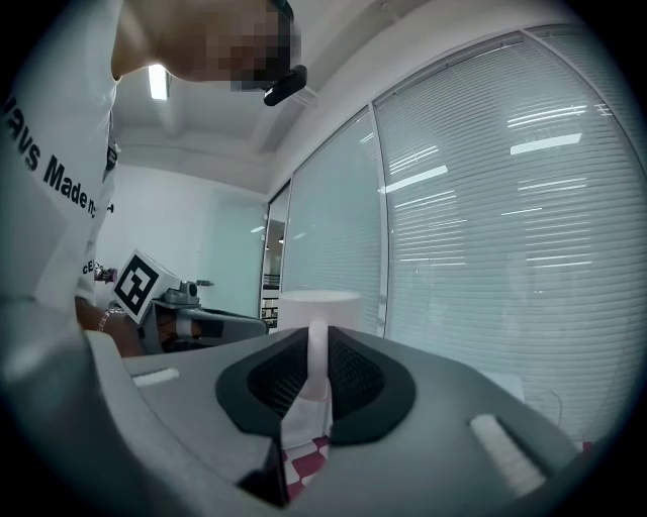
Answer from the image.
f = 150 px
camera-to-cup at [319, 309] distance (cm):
12
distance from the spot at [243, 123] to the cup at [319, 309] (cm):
342
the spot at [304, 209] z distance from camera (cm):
139
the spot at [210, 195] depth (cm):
209
